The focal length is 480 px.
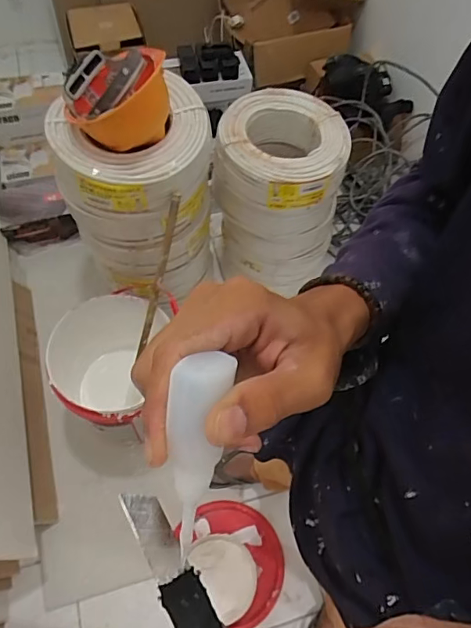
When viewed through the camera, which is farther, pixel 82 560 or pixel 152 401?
pixel 82 560

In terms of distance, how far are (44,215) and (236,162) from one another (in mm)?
799

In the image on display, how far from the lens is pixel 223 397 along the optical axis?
19.4 centimetres

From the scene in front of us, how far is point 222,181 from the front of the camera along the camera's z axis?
1.24 meters

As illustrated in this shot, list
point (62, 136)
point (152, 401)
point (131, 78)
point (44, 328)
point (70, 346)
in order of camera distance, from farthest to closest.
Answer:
point (44, 328), point (70, 346), point (62, 136), point (131, 78), point (152, 401)

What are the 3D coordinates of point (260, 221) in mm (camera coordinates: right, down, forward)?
(70, -255, 1325)

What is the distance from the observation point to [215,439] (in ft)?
0.62

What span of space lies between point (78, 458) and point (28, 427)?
17.1 centimetres

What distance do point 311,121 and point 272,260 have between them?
421mm

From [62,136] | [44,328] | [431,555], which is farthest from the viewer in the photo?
[44,328]

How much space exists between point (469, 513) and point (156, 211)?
3.158ft

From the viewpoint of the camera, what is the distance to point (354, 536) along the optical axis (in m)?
0.42

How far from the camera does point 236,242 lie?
4.852ft

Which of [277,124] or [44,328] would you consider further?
[44,328]

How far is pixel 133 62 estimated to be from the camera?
97.2 cm

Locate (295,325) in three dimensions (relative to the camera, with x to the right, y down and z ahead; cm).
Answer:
(2.8, 0.5, 22.8)

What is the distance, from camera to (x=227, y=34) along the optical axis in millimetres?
2045

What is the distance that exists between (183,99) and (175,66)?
84.2 cm

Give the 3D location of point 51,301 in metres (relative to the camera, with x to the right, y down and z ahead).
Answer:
(-0.635, -0.044, 1.661)

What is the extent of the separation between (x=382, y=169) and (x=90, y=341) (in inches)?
48.09

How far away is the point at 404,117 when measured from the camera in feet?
5.80

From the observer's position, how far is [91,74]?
105.5 cm

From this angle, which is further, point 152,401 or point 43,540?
point 43,540
